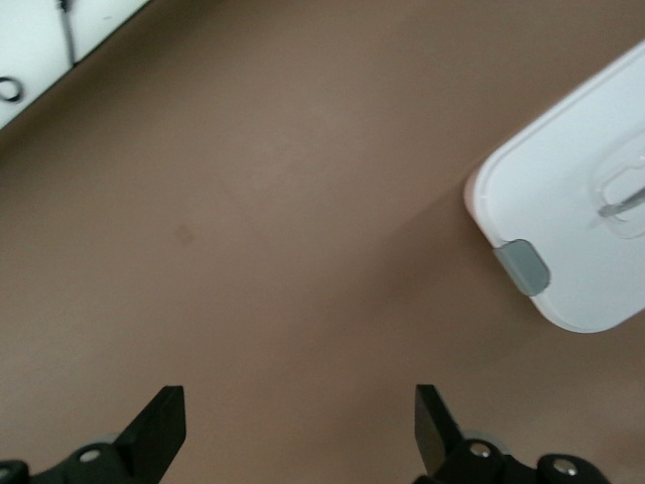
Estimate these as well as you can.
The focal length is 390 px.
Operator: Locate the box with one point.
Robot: (575, 222)
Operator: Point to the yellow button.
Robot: Not in the image
